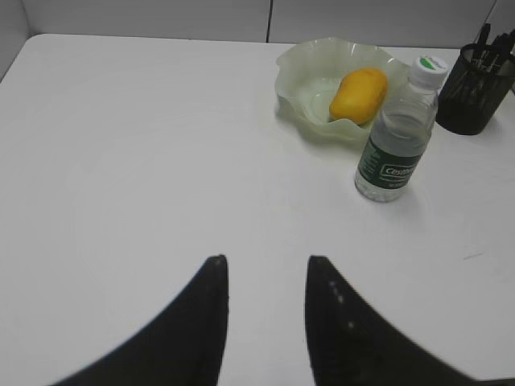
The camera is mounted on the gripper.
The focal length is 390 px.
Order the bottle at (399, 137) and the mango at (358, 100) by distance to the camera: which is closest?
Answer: The bottle.
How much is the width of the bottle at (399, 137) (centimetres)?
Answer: Roughly 5.6 centimetres.
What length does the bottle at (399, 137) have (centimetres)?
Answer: Roughly 17.2 centimetres.
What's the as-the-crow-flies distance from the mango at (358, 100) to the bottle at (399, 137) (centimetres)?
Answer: Roughly 14.3 centimetres.
